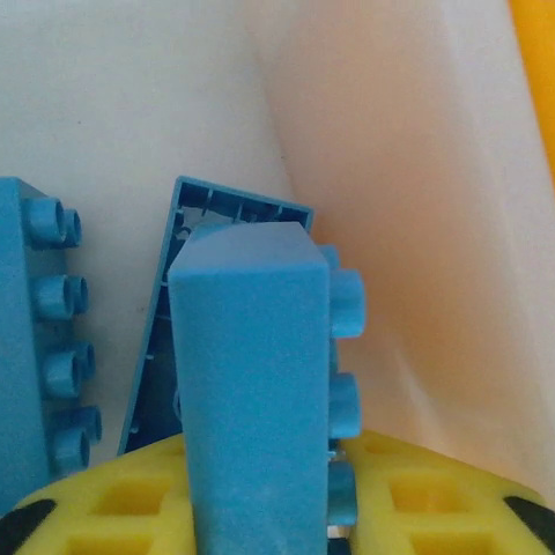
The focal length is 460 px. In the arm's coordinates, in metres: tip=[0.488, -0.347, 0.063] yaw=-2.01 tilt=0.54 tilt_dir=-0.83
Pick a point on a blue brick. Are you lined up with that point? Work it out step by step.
Blue brick: pixel (246, 382)
Going straight down, the gripper lands at: (278, 450)
Gap right in the picture ≈ -0.011 m
Gap up in the picture ≈ 0.021 m
Picture right, in the arm's axes = (cos(yaw), sin(yaw)) = (cos(-2.01), sin(-2.01)) = (-0.425, -0.905)
Picture up, in the arm's axes = (-sin(yaw), cos(yaw)) = (0.905, -0.425)
Move = gap right * picture right + gap up * picture up = -0.011 * (-0.425, -0.905) + 0.021 * (0.905, -0.425) = (0.024, 0.001) m
Goal = tip + move = (0.488, -0.347) + (0.024, 0.001) = (0.512, -0.346) m
Distance to move = sqrt(0.024^2 + 0.001^2) = 0.024 m
Lined up (within 0.02 m)? 0.024 >= 0.02, so no
